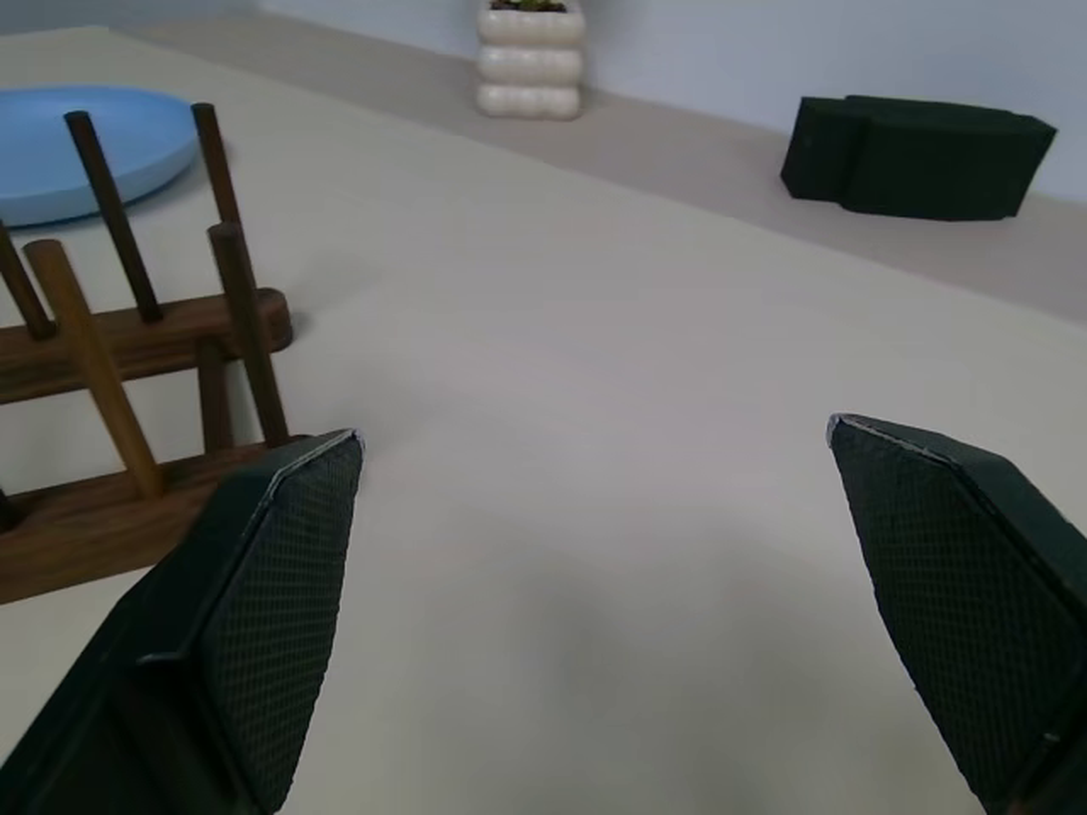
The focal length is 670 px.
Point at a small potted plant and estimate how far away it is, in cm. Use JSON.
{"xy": [530, 58], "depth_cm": 53.7}
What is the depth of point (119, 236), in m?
0.245
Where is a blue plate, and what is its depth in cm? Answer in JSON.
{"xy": [153, 162], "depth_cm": 37.1}
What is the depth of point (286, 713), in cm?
7.1
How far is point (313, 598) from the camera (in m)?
0.079
